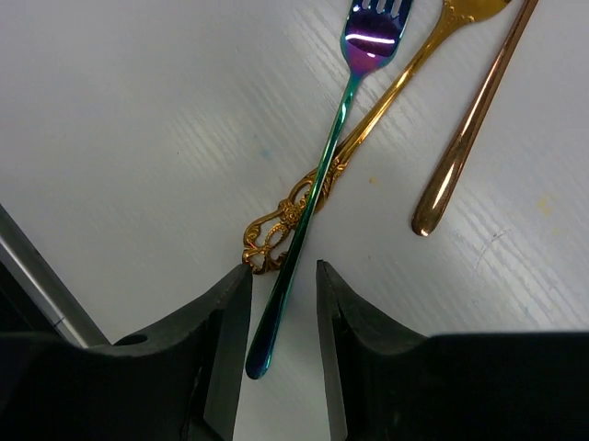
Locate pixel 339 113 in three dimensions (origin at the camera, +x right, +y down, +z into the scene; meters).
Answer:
(0.018, -0.046, 0.153)

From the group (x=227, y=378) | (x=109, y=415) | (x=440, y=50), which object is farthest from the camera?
(x=440, y=50)

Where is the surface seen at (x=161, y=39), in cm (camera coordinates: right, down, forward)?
(-6.1, -8.3, 16.3)

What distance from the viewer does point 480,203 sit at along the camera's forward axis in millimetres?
152

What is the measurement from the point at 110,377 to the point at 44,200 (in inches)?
7.09

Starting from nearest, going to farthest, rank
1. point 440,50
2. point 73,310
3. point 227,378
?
1. point 227,378
2. point 440,50
3. point 73,310

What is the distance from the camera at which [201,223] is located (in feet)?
0.569

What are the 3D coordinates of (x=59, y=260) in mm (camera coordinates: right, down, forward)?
(-125, 20, 189)

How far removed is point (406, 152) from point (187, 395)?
0.418ft

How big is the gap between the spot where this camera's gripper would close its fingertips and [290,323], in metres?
0.038

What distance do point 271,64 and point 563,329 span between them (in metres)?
0.170

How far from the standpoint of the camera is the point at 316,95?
156 millimetres

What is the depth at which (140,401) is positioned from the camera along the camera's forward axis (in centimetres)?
5.2

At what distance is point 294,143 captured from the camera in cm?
16.1

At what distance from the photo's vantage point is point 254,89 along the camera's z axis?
0.524ft

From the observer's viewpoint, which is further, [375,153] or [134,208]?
[134,208]

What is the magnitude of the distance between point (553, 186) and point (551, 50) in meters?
0.053

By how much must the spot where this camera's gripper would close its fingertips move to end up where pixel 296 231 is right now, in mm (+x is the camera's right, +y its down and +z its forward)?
(5, -16, 13)

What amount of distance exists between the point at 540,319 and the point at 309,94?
0.457ft

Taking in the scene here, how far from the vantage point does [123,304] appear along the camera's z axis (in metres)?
0.187

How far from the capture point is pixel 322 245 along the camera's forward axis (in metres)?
0.166

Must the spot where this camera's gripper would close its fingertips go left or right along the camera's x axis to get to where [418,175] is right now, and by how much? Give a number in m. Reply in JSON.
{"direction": "right", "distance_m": 0.057}

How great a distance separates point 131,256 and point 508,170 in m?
0.178

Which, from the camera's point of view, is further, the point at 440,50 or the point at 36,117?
the point at 36,117

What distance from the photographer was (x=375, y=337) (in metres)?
0.075

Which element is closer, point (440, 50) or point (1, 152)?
point (440, 50)

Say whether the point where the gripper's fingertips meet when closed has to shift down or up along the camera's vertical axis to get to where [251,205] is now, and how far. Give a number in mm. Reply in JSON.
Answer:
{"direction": "up", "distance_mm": 27}
